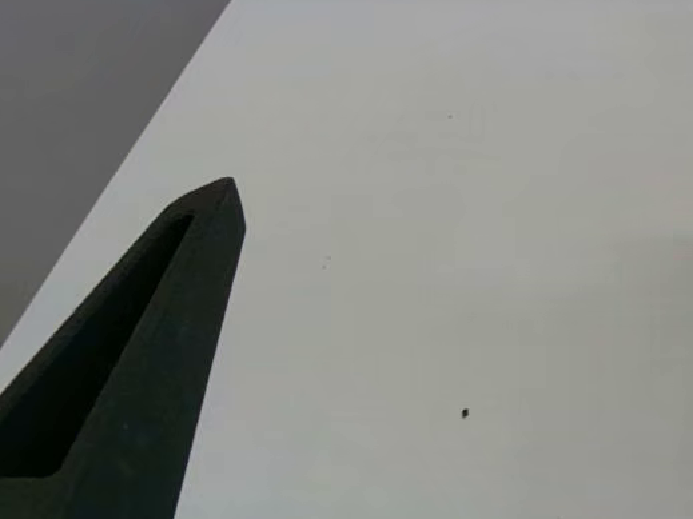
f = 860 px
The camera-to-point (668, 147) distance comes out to 19 inches.
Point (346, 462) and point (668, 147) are 11 inches apart.
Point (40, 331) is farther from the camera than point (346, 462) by 3 inches.
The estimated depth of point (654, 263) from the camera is 16 inches.
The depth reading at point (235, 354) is 16 inches.
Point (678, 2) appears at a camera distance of 25 inches.
